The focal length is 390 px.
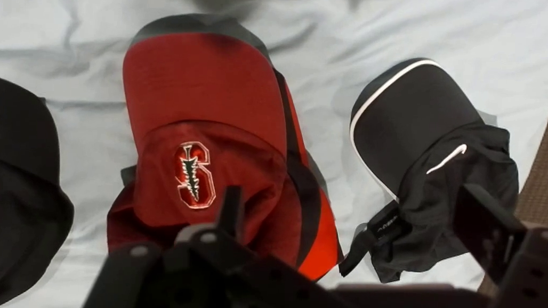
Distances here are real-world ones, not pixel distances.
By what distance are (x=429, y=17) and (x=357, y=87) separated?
90mm

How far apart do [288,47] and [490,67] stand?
0.209 meters

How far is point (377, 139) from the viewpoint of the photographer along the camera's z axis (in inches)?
15.66

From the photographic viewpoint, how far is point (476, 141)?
1.249 ft

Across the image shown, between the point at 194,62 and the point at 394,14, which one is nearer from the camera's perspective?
the point at 194,62

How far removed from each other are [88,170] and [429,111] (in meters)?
0.348

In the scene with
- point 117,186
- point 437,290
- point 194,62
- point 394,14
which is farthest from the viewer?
point 117,186

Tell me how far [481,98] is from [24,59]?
446 millimetres

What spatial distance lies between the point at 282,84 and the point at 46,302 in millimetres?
390

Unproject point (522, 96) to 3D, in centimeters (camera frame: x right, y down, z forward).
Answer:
(26.7, -6.2, 42.0)

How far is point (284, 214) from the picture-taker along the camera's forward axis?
1.107ft

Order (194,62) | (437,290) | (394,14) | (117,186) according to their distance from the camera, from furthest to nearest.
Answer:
1. (117,186)
2. (394,14)
3. (194,62)
4. (437,290)

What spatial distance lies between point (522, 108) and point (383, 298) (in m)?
0.423

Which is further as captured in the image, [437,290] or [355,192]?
[355,192]

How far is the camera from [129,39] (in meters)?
0.352

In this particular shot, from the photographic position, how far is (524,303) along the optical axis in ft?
0.263

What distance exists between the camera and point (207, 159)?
12.59 inches

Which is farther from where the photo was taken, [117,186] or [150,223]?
[117,186]

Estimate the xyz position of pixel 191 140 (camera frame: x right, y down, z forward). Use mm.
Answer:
(-68, -11, 323)

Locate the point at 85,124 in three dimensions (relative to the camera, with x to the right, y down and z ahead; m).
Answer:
(-0.184, -0.029, 0.386)

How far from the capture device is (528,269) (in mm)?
92

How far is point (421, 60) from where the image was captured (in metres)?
0.379

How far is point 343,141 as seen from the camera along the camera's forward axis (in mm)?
421
